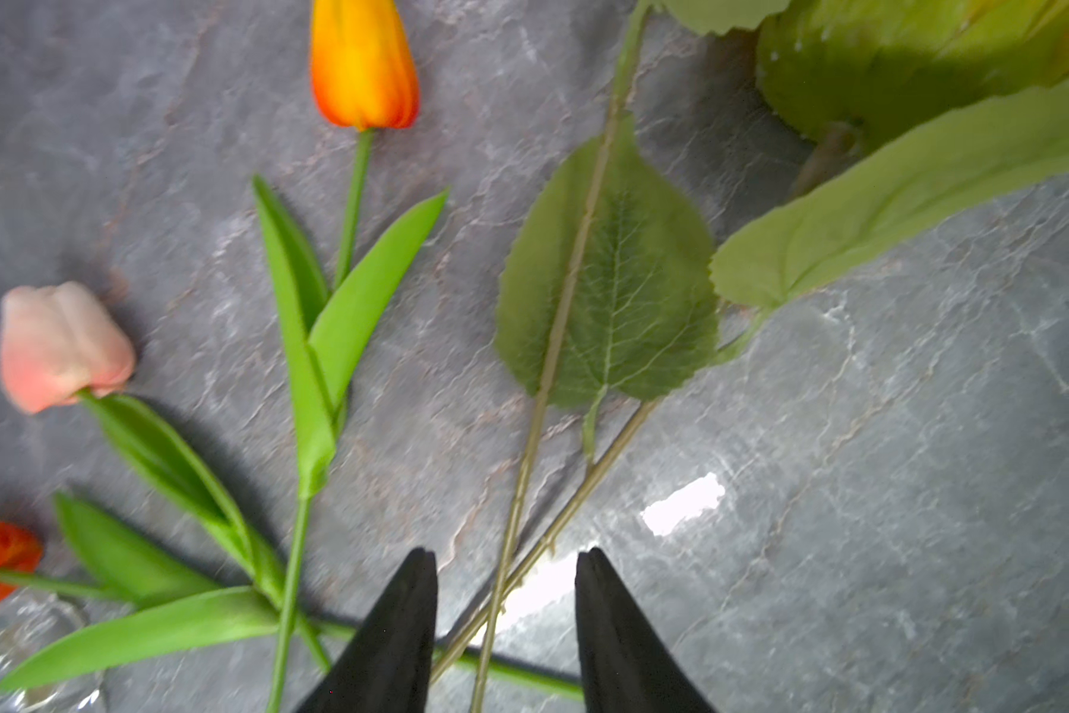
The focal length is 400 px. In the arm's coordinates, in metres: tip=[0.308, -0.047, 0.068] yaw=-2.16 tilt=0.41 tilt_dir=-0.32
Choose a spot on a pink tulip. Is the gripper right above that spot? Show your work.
Pink tulip: pixel (61, 345)
Spot straight below the gripper: (518, 493)
Offset right in the picture ≈ -0.167 m
Offset up in the picture ≈ 0.047 m
Picture right, in the arm's axes = (cos(yaw), sin(yaw)) = (cos(-2.16), sin(-2.16)) = (-0.556, -0.831)
Picture up, in the arm's axes = (-sin(yaw), cos(yaw)) = (0.831, -0.556)
Move = offset right × picture right + offset up × picture up = -0.167 × (-0.556, -0.831) + 0.047 × (0.831, -0.556) = (0.132, 0.113) m
New position = tip + move = (0.308, -0.047) + (0.132, 0.113) = (0.440, 0.066) m
Length of the move = √(0.132² + 0.113²) = 0.174 m
Lined up (within 0.02 m)? 0.174 ≥ 0.02, so no
